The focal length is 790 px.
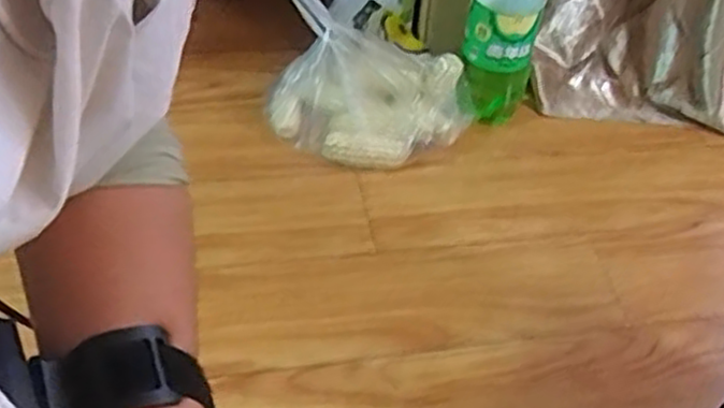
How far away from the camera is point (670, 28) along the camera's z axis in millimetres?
1139

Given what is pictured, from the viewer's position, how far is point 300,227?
3.346 feet

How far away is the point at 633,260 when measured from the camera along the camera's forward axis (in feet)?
3.328

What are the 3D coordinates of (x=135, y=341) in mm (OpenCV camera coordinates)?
(-92, 56, 326)

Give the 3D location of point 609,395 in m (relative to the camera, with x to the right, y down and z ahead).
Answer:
(0.273, 0.211, 0.870)

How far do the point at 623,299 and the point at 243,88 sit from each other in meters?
0.624

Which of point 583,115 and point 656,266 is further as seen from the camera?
point 583,115

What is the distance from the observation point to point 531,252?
3.301 feet

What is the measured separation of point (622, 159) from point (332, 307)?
510 millimetres

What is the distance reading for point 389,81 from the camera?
1074 millimetres

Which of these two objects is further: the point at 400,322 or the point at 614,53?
the point at 614,53

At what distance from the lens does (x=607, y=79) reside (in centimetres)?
120.5

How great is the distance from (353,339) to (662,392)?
13.60 inches

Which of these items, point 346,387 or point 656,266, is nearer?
point 346,387

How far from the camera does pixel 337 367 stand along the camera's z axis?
2.845 feet

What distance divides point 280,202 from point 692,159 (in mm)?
610

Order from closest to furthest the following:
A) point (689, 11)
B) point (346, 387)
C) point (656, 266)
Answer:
point (346, 387) < point (656, 266) < point (689, 11)

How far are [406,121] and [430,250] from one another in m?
0.192

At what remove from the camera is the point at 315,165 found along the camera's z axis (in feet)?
3.608

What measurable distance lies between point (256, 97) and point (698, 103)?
657mm

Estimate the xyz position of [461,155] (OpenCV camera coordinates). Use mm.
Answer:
(143, -70, 1134)

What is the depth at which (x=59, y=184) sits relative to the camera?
269 mm

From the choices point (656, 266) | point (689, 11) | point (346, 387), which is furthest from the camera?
point (689, 11)
